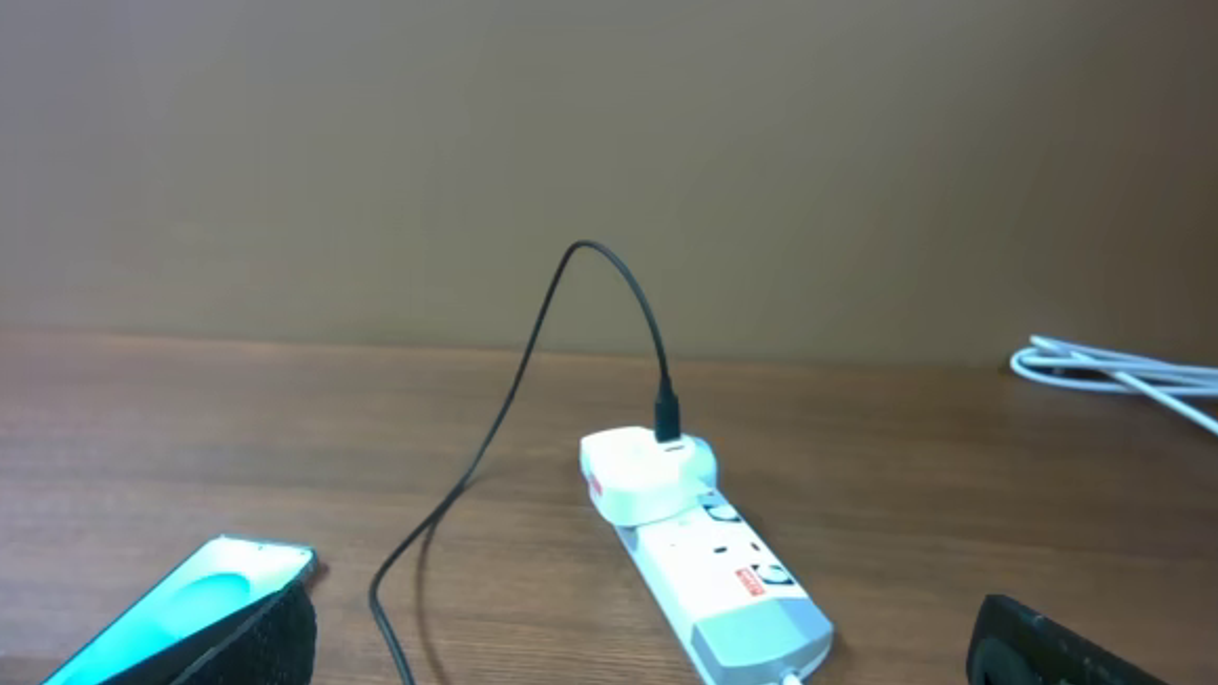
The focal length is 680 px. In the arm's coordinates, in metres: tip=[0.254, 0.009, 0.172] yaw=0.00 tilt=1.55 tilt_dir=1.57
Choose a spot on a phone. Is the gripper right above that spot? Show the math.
Phone: pixel (236, 570)
Spot straight below the gripper: below the picture
Error right in the picture ≈ -0.215 m
Error up in the picture ≈ 0.209 m
Picture right, in the arm's axes = (cos(yaw), sin(yaw)) = (cos(0.00), sin(0.00)) = (1.000, 0.000)
Picture up, in the arm's axes = (-sin(yaw), cos(yaw)) = (0.000, 1.000)
Move = error right * picture right + error up * picture up = -0.215 * (1.000, 0.000) + 0.209 * (0.000, 1.000) = (-0.215, 0.209) m
Goal = tip + move = (0.254, 0.009) + (-0.215, 0.209) = (0.039, 0.218) m
Distance to move = sqrt((-0.215)^2 + 0.209^2) = 0.300 m
Lined up (within 0.02 m)? 0.300 >= 0.02, so no
